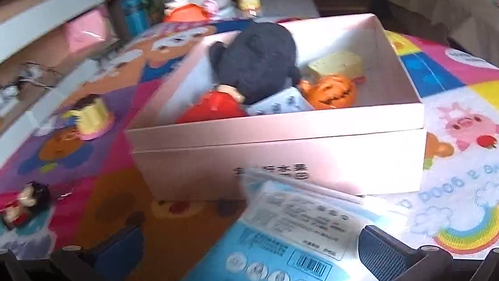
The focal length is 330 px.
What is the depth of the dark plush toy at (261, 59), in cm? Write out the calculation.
Actual size: about 8.4 cm
Opposite edges: (217, 79), (295, 44)
Apparent size = sqrt((295 - 217)^2 + (79 - 44)^2) = 85 px
Depth = focal length * actual size / apparent size = 330 * 8.4 / 85 = 32.6 cm
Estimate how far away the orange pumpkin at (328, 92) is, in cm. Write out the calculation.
Actual size: about 4.5 cm
Opposite edges: (304, 95), (355, 89)
Apparent size = sqrt((355 - 304)^2 + (95 - 89)^2) = 51 px
Depth = focal length * actual size / apparent size = 330 * 4.5 / 51 = 29.1 cm
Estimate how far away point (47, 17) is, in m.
1.756
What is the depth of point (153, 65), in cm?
50.6
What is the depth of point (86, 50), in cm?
220.7
